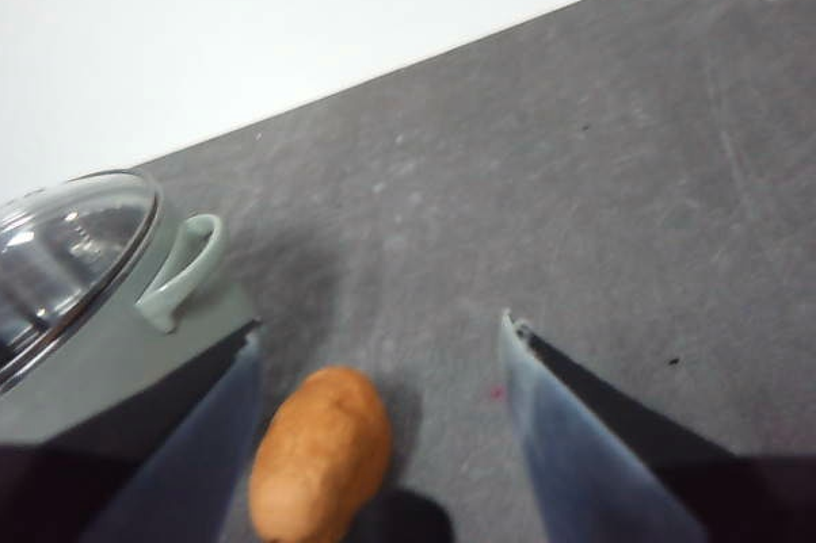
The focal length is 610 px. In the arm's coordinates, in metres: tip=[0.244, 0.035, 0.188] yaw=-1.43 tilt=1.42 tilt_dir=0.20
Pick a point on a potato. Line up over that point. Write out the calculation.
Potato: pixel (319, 454)
Where the gripper would land: below the image
Gap right in the image: about -0.084 m
Gap up in the image: about 0.085 m
Image right, in the arm's axes = (cos(yaw), sin(yaw)) = (cos(-1.43), sin(-1.43)) = (0.140, -0.990)
Image up, in the arm's axes = (-sin(yaw), cos(yaw)) = (0.990, 0.140)
Move = gap right * image right + gap up * image up = -0.084 * (0.140, -0.990) + 0.085 * (0.990, 0.140) = (0.072, 0.095) m
New position = tip + move = (0.244, 0.035) + (0.072, 0.095) = (0.316, 0.130) m
Distance to move = sqrt(0.072^2 + 0.095^2) = 0.119 m
Lined up before the move (within 0.02 m)? 0.119 >= 0.02, so no
